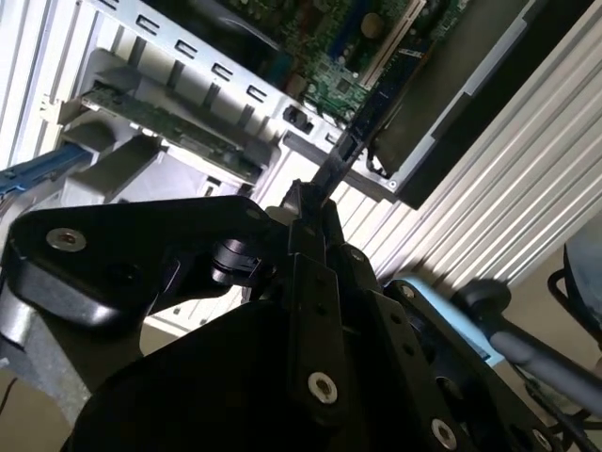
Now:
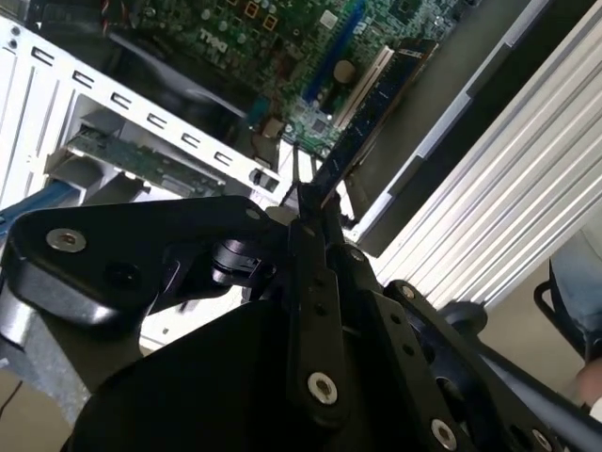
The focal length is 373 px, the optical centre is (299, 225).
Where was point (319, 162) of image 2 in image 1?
[342, 125]
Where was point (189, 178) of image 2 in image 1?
[207, 140]
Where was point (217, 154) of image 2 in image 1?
[250, 89]
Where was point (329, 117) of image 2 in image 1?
[355, 75]
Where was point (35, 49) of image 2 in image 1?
out of view
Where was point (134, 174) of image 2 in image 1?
[151, 131]
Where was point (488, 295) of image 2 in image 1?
[510, 273]
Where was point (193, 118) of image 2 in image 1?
[225, 48]
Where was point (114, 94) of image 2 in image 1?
[140, 17]
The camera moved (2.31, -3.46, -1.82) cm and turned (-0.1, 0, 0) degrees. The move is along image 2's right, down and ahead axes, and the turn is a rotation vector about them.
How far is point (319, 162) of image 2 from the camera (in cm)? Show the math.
Match in image 1: (342, 125)
Lens distortion: small
Without the rotation = (342, 125) rotated by (0.1, 0, 0) degrees = (342, 124)
Parallax in y = 124 - 162 = -38 px
Pixels from centre = 124 - 225 = -101 px
Depth = (focal length * move down - pixels from centre * move ahead) / parallax = (373 * (-3.46) - (-101) * (-1.82)) / (-38) = (-1290.58 - 183.82) / (-38) = -1474.4 / (-38) = 38.8 cm
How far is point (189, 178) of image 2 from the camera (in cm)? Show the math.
Match in image 1: (207, 140)
Lens distortion: small
Without the rotation = (207, 140) rotated by (0.1, 0, 0) degrees = (207, 139)
Parallax in y = 139 - 178 = -39 px
Pixels from centre = 139 - 225 = -86 px
Depth = (focal length * move down - pixels from centre * move ahead) / parallax = (373 * (-3.46) - (-86) * (-1.82)) / (-39) = (-1290.58 - 156.52) / (-39) = -1447.1 / (-39) = 37.1 cm
